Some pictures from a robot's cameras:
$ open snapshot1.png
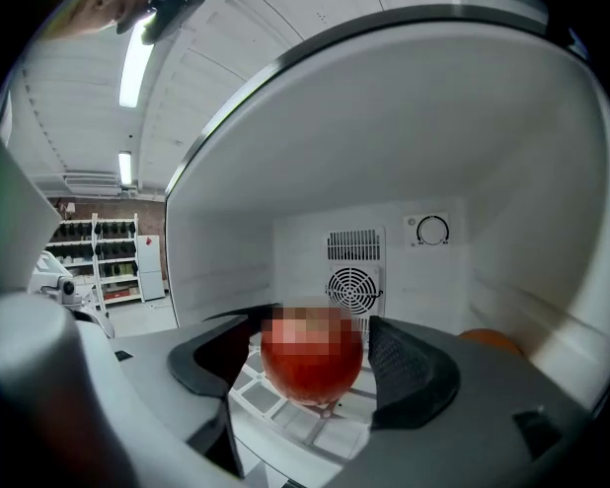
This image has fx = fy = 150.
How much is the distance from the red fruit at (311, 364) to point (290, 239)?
Approx. 9.6 inches.
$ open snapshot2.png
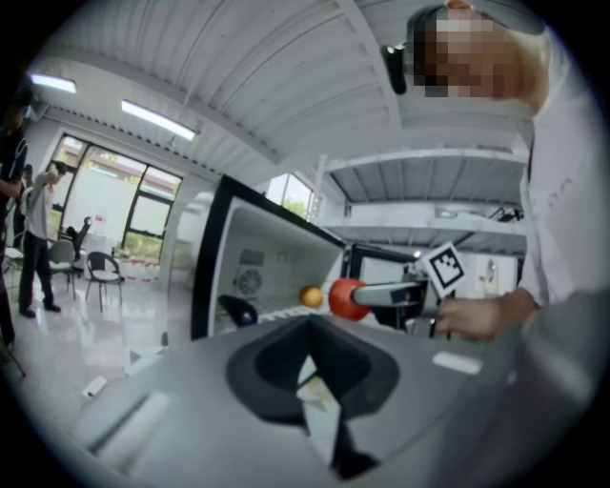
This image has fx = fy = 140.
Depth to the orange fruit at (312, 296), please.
Approx. 15.8 inches.
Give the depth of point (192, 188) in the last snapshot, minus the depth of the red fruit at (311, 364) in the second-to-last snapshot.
103.2 inches.
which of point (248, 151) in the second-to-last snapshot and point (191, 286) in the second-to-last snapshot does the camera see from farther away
Point (191, 286) in the second-to-last snapshot.
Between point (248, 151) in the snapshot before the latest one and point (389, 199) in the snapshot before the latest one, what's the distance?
Approx. 7.2 inches.
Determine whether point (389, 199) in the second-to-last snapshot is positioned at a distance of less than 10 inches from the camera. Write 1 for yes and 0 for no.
1
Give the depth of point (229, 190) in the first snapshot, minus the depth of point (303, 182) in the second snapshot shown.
-195.5 inches.
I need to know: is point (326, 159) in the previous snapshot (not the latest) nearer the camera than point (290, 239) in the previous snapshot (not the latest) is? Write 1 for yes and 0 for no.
1
